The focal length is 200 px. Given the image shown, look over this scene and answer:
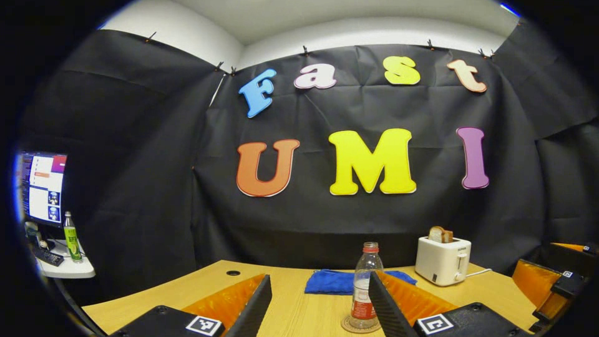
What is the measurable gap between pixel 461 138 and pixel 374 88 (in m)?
0.474

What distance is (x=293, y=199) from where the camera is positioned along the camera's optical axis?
0.797 meters

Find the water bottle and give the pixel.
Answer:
[361, 290]

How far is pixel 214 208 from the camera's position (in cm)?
89.7

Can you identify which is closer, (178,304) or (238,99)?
(178,304)

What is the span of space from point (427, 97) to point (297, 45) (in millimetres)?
1030

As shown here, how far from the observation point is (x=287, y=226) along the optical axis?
76.2cm

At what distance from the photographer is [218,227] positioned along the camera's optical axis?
2.888ft

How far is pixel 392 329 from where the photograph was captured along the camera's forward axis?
61 millimetres

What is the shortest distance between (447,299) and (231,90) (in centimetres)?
153.0

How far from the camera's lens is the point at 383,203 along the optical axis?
68.6 centimetres

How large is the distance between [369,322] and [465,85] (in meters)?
1.205

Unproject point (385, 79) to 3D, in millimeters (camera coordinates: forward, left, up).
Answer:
(837, -407, 520)

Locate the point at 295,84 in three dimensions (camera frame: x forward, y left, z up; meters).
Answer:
(0.994, 0.032, 0.517)

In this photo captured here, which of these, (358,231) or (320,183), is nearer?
(358,231)

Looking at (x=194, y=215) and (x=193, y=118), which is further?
(x=193, y=118)

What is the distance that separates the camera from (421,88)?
766mm

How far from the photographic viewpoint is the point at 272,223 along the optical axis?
2.572 ft
